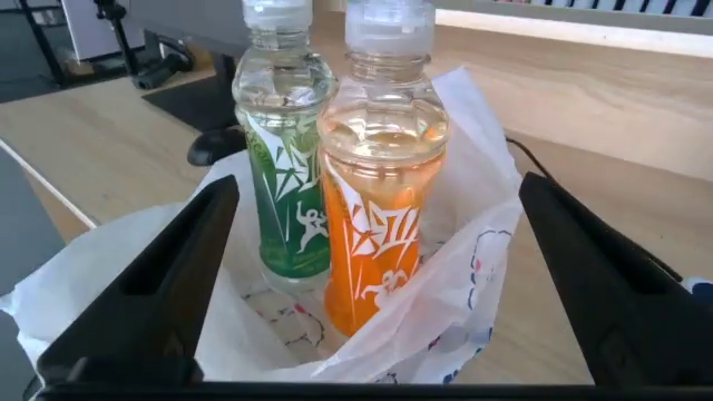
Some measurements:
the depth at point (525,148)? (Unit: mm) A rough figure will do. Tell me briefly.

Looks like 506 millimetres.

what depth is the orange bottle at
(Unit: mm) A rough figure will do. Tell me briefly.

It's about 182 millimetres away.

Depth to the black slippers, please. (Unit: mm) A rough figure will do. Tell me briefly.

The camera can't see the black slippers from here.

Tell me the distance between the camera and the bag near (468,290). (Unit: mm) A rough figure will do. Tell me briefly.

Close to 248 millimetres.

